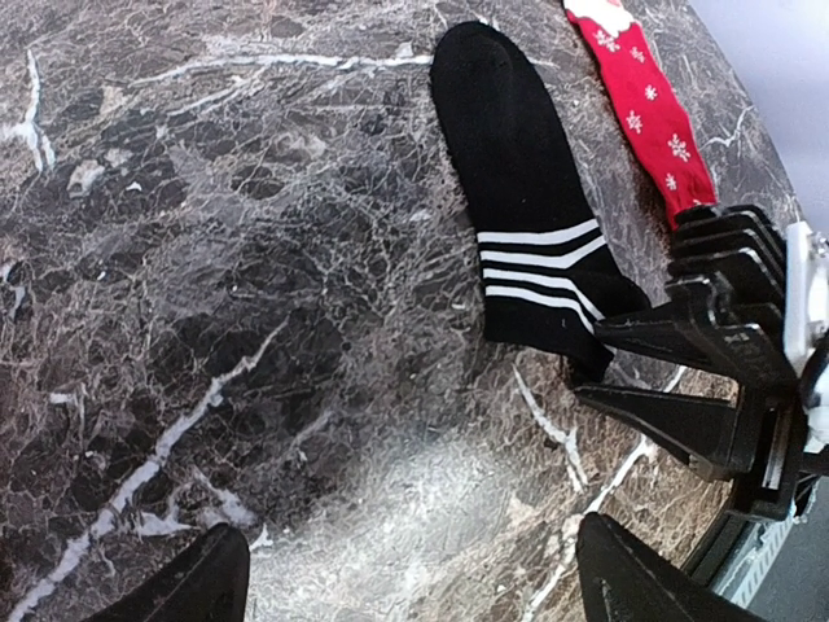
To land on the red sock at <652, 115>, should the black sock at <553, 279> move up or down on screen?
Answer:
up
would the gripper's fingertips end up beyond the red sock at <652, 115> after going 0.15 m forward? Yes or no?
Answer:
No
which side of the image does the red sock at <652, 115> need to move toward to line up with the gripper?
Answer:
left
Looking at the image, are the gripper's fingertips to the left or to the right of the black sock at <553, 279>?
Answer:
left
